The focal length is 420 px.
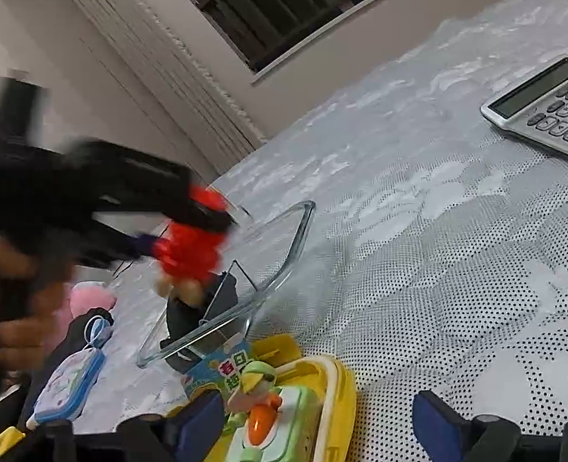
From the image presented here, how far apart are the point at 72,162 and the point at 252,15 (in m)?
2.226

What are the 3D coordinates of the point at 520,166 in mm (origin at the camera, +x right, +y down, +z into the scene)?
(182, -57, 293)

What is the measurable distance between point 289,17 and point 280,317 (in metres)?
2.142

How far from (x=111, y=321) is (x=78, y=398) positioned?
11.68 inches

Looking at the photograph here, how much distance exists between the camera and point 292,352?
0.926ft

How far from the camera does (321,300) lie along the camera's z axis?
0.334 meters

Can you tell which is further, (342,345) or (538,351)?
(342,345)

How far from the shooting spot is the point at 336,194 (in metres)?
0.518

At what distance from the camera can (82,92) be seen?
186.1 centimetres

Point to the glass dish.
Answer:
(254, 291)

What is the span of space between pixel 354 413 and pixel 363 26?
2.152 metres

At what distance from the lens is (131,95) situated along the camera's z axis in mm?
2217

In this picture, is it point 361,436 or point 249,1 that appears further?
point 249,1

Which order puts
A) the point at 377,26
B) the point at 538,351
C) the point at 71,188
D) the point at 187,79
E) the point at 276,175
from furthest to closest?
the point at 187,79 → the point at 377,26 → the point at 276,175 → the point at 71,188 → the point at 538,351

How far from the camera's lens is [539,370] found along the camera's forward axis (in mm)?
150

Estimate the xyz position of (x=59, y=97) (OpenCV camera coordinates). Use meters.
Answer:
(-1.042, -0.655, 1.710)

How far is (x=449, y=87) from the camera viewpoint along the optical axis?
0.592 m

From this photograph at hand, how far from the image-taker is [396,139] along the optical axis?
54.8cm
